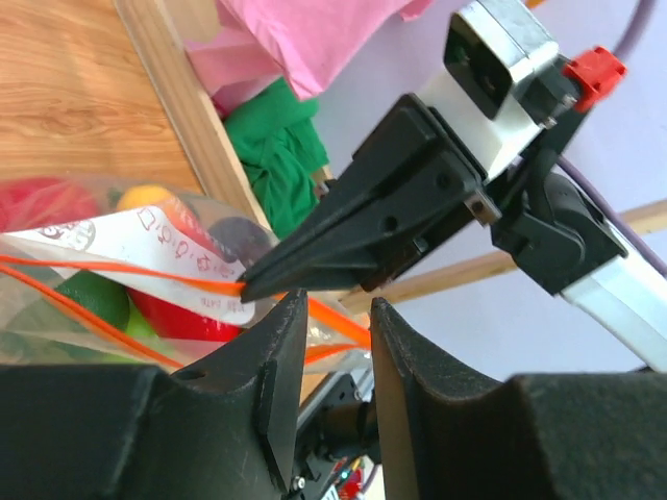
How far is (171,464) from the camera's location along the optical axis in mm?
40

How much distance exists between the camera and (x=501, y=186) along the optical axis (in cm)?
25.9

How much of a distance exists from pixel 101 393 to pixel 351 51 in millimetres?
320

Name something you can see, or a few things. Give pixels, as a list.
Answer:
- red apple (178, 314)

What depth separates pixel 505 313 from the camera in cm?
71.8

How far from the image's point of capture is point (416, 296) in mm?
522

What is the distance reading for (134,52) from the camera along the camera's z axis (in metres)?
0.454

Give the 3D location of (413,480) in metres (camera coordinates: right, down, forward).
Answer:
(0.012, 0.038, 0.068)

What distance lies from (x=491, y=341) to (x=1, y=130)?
73.4cm

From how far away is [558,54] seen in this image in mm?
161

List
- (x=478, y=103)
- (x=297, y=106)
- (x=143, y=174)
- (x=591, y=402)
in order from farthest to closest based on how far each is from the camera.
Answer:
(x=297, y=106) > (x=143, y=174) > (x=478, y=103) > (x=591, y=402)

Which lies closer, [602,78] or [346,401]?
[602,78]

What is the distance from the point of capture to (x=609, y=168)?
1.980 feet

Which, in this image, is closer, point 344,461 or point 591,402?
point 591,402

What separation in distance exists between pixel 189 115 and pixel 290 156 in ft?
0.578

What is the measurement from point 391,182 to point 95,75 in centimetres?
36.1

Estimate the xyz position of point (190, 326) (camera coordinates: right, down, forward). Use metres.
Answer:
(-0.081, 0.040, 0.220)

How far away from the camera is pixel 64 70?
0.372 meters
